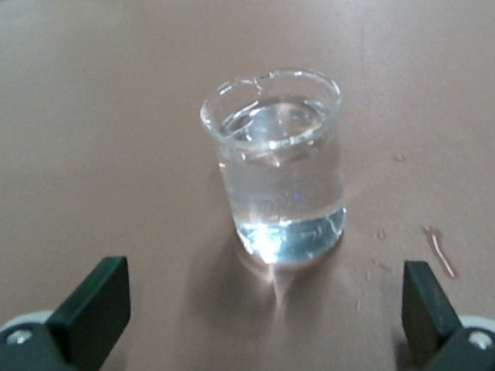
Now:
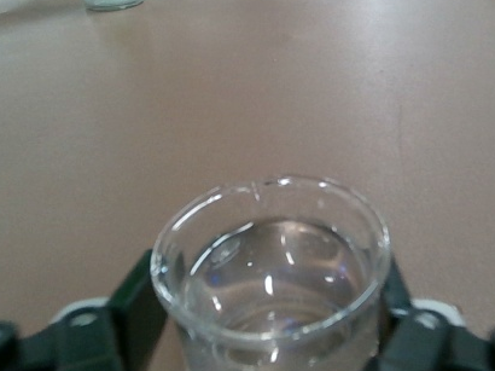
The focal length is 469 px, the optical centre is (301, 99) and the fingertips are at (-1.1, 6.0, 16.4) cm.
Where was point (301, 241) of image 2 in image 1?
[289, 115]
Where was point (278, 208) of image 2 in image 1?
[272, 91]
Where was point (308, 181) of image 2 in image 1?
[289, 72]
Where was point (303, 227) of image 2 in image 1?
[290, 106]
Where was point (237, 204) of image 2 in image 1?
[244, 92]
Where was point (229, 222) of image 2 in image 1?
[242, 103]
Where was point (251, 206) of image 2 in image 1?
[254, 92]
